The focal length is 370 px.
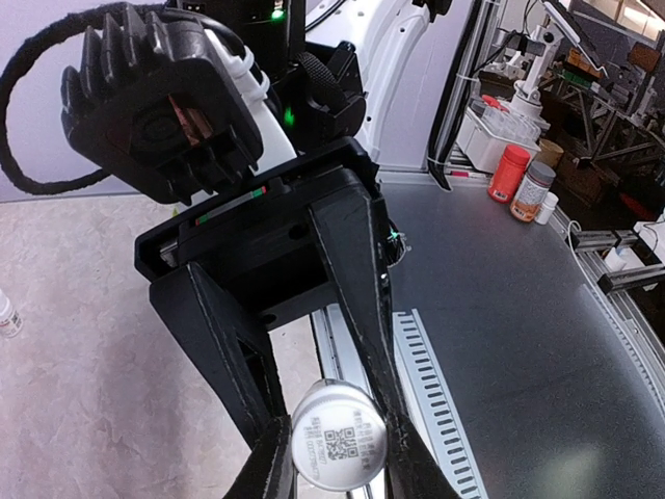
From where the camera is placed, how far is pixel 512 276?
20.16 inches

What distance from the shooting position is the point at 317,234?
11.2 cm

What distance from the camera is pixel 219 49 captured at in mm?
83

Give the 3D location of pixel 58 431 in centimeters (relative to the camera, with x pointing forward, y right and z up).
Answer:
(25.2, -26.4, -17.5)

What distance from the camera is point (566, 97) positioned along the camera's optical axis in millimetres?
3247

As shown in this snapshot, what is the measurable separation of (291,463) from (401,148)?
0.66m

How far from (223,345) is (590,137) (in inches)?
155.73

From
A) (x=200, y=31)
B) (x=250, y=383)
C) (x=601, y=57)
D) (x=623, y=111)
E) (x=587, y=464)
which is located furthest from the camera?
(x=623, y=111)

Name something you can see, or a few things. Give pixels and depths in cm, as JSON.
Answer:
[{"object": "small white bottle", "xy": [338, 446], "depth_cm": 8.1}]

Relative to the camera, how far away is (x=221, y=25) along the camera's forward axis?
81mm

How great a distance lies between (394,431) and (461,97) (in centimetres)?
62.9

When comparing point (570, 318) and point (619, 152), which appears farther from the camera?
point (619, 152)

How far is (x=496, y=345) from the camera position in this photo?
0.41 metres

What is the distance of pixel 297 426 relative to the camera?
3.27 inches

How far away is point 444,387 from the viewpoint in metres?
0.36

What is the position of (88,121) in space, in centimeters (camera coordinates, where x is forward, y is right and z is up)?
(5.5, -4.5, 2.4)

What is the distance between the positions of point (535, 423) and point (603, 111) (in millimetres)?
3859

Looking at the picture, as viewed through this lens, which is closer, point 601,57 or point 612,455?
point 612,455
